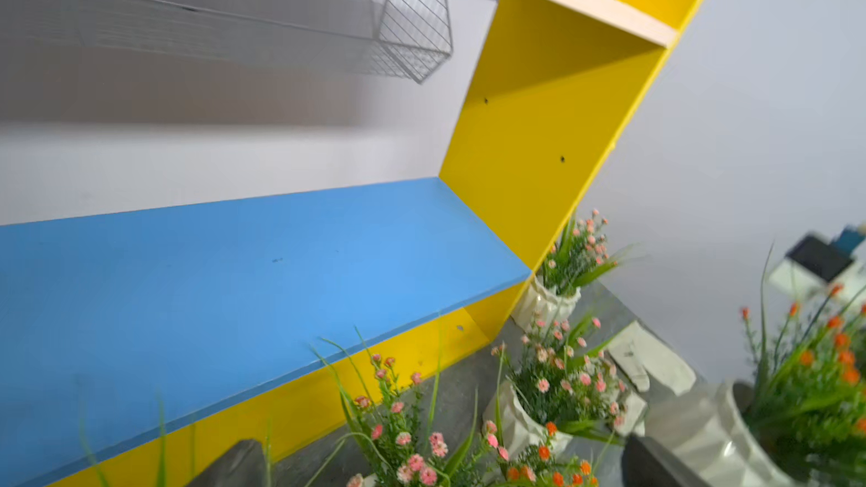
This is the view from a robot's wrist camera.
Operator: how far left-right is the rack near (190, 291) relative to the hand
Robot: Measured sideways from the fingers, the position of the rack near (190, 291) is 7.7 in left.
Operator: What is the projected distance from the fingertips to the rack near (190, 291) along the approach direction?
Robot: The along-axis distance from the fingertips to the rack near (190, 291) works out to 7.3 in.
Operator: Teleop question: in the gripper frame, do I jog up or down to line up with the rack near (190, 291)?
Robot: In the gripper's frame, pointing straight at the rack near (190, 291) requires the gripper to move down.
